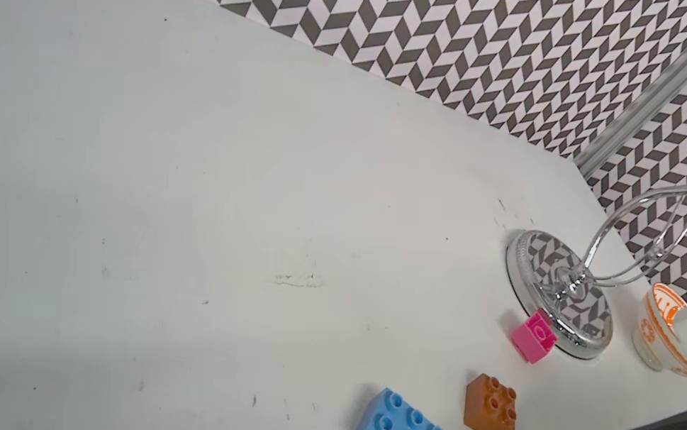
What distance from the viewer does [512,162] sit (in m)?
0.64

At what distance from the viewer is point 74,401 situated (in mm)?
232

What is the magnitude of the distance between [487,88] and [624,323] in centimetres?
35.0

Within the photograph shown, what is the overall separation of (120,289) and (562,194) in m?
0.61

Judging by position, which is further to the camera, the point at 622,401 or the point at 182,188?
the point at 622,401

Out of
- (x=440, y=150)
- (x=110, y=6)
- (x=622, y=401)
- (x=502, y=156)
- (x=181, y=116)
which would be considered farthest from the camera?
(x=502, y=156)

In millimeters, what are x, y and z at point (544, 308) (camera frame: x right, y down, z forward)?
(198, 86, 435)

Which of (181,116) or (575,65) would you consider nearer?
(181,116)

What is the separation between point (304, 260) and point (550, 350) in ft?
0.75

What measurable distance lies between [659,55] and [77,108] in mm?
790

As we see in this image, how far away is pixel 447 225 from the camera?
466 millimetres

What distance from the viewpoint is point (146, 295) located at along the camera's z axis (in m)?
0.28

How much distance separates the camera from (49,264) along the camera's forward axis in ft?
0.87

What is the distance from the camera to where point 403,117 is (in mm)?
547

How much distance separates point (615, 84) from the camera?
0.73m

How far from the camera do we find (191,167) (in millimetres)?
348

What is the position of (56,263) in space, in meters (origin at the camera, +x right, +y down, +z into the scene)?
(-0.136, 0.023, 0.265)

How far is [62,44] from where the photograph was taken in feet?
1.18

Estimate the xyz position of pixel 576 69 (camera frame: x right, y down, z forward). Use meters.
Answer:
(0.359, -0.209, 0.677)

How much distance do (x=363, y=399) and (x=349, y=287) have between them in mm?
78

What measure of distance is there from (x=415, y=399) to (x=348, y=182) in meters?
0.19

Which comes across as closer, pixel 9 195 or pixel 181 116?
pixel 9 195

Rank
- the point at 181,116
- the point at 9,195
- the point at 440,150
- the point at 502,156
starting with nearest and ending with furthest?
the point at 9,195
the point at 181,116
the point at 440,150
the point at 502,156
